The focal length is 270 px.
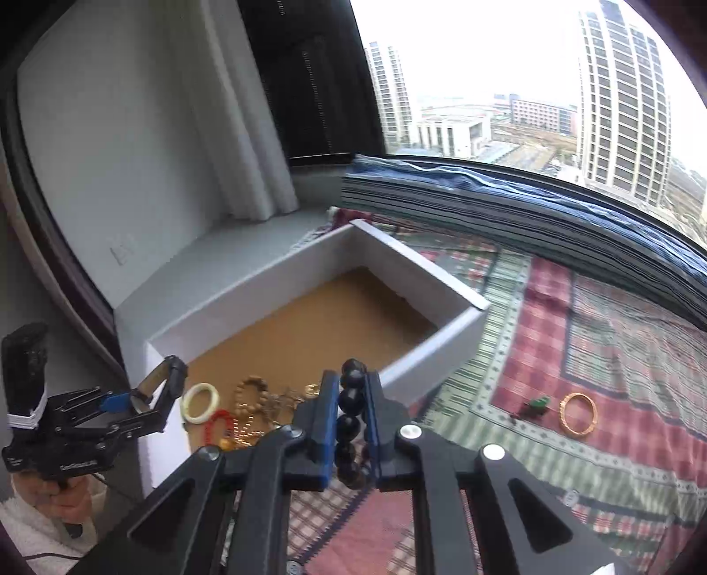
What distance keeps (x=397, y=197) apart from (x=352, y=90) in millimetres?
380

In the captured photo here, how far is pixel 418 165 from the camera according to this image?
613 mm

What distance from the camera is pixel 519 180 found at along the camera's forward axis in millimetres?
477

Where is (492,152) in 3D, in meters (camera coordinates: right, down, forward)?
(0.362, -0.389, 0.539)

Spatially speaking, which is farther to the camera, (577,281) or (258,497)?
(577,281)

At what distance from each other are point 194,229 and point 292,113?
595 mm

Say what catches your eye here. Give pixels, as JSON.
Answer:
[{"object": "quilt", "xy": [619, 354]}, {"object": "black bead bracelet", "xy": [351, 398]}]

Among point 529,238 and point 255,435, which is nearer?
point 255,435

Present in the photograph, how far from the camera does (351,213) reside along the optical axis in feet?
2.24

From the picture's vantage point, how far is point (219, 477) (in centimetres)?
5.6

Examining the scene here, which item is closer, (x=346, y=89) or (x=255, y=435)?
(x=255, y=435)

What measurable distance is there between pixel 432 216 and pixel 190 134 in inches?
37.15

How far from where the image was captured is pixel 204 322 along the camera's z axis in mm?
443

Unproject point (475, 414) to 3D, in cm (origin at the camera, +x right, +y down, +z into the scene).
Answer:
(16.1, 13.8, 30.0)

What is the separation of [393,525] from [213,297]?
439 mm

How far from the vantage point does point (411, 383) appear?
29.1 cm

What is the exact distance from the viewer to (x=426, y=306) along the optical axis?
40.9cm

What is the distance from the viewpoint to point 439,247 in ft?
1.81
